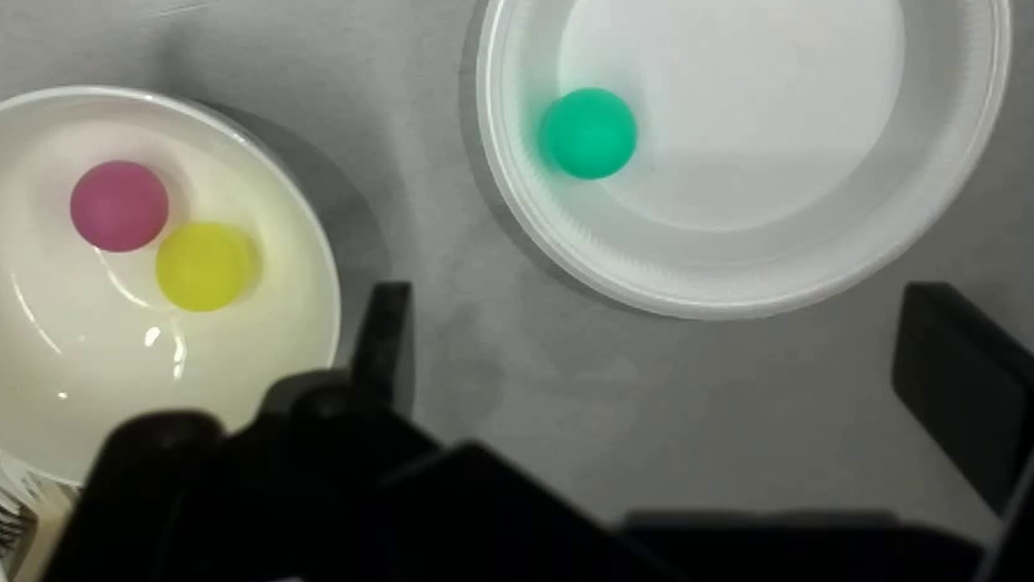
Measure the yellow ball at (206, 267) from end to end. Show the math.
Actual size ≈ 4.1 cm
Edge pixels: (156, 267), (253, 267)
Size in the image = 253 - 156 = 97 px
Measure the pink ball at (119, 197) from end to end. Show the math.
Actual size ≈ 3.8 cm
Edge pixels: (119, 161), (119, 251)
Size in the image = 251 - 161 = 90 px
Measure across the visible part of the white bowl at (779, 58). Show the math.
Actual size ≈ 22.2 cm
Edge pixels: (479, 58), (1007, 58)
Size in the image = 1007 - 479 = 528 px
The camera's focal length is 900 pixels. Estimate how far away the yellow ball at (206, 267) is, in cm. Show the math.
Distance = focal length · actual size / size in the image = 900 · 4.1 / 97 = 38.0 cm
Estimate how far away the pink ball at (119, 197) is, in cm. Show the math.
Distance = focal length · actual size / size in the image = 900 · 3.8 / 90 = 38.0 cm
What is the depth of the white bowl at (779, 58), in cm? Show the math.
Distance = focal length · actual size / size in the image = 900 · 22.2 / 528 = 37.8 cm
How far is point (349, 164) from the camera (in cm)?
42.0
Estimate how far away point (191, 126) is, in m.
0.374
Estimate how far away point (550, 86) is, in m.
0.404
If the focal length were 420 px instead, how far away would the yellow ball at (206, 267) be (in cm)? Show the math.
Distance = focal length · actual size / size in the image = 420 · 4.1 / 97 = 17.8 cm
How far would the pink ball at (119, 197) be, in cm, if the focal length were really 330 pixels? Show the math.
Distance = focal length · actual size / size in the image = 330 · 3.8 / 90 = 13.9 cm
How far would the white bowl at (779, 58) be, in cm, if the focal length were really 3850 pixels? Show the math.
Distance = focal length · actual size / size in the image = 3850 · 22.2 / 528 = 161.9 cm
